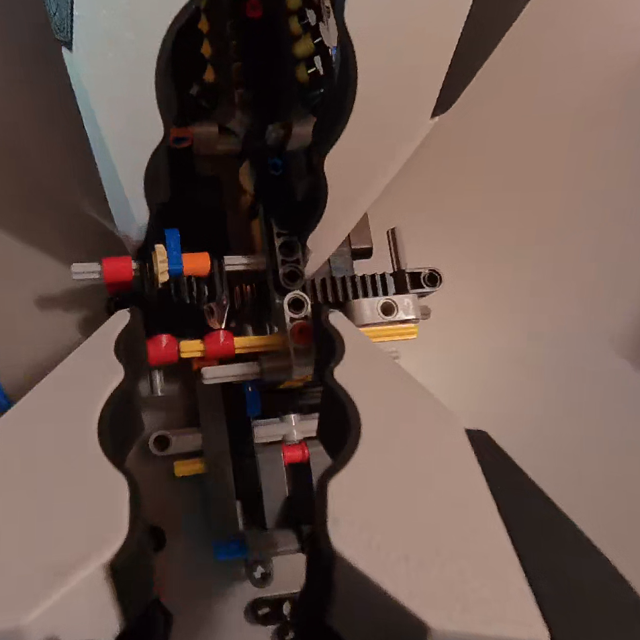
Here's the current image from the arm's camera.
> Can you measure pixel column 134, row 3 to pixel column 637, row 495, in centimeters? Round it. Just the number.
22
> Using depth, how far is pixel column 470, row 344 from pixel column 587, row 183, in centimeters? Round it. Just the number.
9
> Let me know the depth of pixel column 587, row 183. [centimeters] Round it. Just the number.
24
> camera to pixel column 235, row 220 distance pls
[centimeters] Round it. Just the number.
17
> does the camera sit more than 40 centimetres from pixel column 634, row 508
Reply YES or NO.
NO.
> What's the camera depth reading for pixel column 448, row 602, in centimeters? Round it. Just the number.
7
